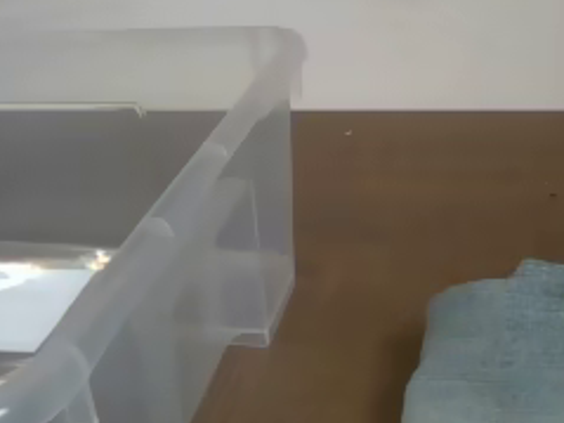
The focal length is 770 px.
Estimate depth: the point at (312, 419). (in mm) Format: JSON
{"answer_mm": 346}
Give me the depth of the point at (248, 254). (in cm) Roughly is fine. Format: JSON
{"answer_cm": 36}
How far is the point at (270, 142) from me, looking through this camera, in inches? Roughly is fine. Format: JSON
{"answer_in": 13}
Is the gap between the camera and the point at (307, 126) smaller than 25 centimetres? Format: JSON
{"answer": false}
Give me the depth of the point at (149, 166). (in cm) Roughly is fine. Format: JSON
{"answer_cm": 45}
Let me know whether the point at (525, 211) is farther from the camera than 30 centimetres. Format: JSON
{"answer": true}
